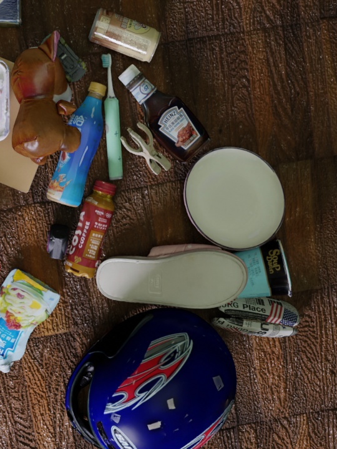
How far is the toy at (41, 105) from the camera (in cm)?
96.2
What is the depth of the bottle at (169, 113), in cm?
102.6
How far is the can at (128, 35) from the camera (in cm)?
99.6
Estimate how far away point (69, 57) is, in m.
0.986
